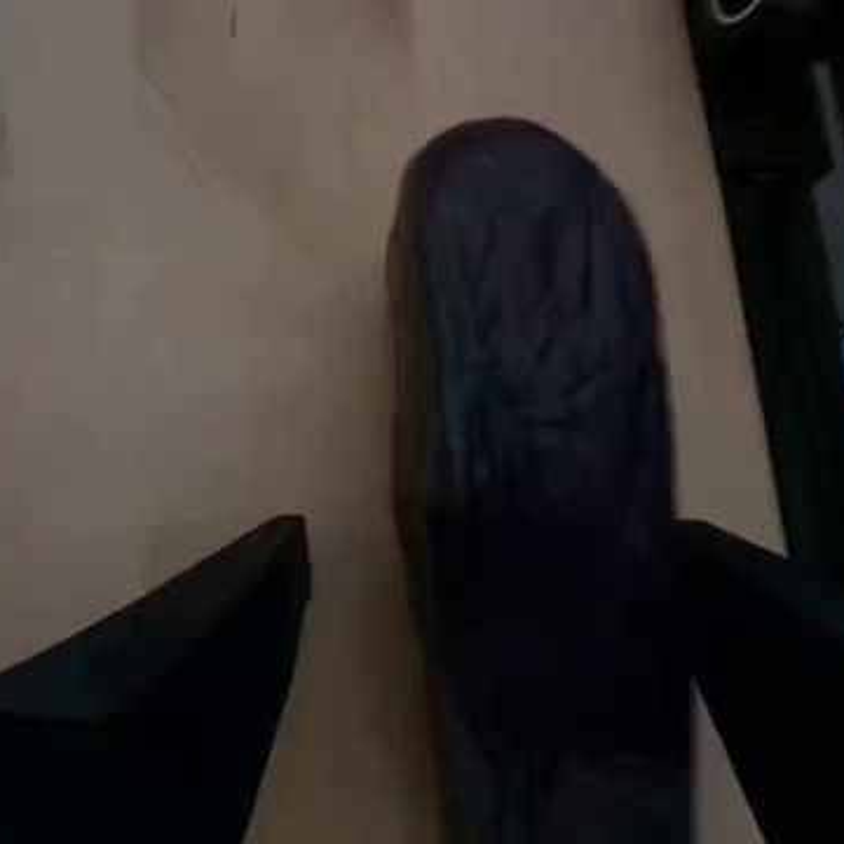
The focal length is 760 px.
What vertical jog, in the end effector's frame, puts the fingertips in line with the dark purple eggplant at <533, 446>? 2 centimetres up
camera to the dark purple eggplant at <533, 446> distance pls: about 9 centimetres
